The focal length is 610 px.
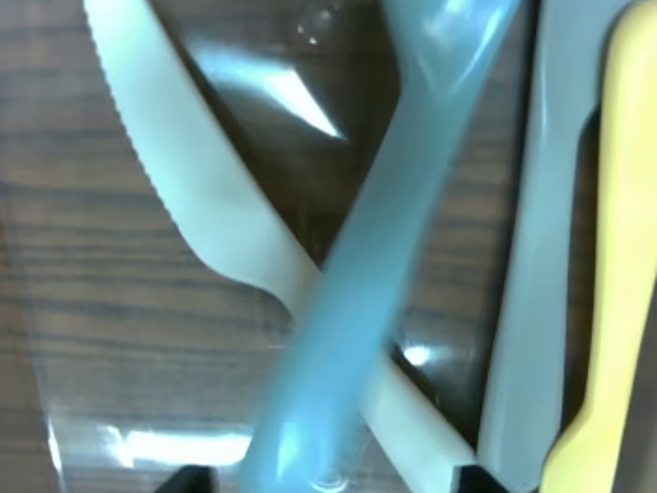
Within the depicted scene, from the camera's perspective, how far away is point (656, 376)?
16.0 centimetres

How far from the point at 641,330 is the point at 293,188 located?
88 mm

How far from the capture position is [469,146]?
0.14 metres

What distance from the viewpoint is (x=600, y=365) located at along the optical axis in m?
0.14

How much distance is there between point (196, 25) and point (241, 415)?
0.10m

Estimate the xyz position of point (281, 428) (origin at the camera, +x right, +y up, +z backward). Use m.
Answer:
(-0.013, -0.049, -0.160)

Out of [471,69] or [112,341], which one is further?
[112,341]

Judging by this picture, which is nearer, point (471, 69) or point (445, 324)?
point (471, 69)

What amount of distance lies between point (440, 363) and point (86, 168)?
0.10 metres

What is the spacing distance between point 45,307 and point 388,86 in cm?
10.4

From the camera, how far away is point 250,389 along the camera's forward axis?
163 mm

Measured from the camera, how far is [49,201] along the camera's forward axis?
0.484ft

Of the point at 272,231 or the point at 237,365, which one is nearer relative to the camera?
the point at 272,231

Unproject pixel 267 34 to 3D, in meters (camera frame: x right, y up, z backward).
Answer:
(-0.013, 0.045, -0.132)

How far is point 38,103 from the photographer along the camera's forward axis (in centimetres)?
14.0

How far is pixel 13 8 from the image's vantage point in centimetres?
13.2

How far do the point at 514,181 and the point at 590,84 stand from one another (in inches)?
1.02

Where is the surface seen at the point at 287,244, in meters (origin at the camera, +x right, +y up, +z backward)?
(-0.010, 0.000, -0.141)

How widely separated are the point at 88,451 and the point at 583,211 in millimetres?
149

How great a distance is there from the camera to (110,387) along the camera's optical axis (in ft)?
0.54

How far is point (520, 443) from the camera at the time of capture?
0.494 feet
